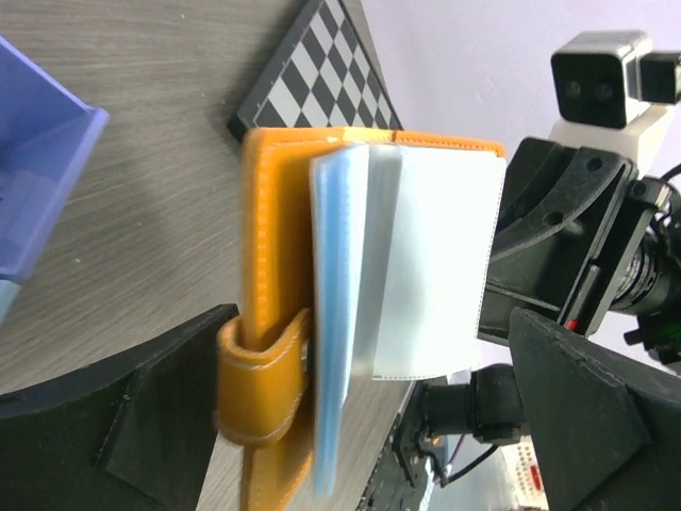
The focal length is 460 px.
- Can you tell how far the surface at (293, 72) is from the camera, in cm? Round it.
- 43 centimeters.
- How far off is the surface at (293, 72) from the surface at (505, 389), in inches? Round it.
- 16 inches.
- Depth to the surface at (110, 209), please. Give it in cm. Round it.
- 27 centimeters.
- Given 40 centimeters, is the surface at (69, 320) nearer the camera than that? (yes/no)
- Yes.
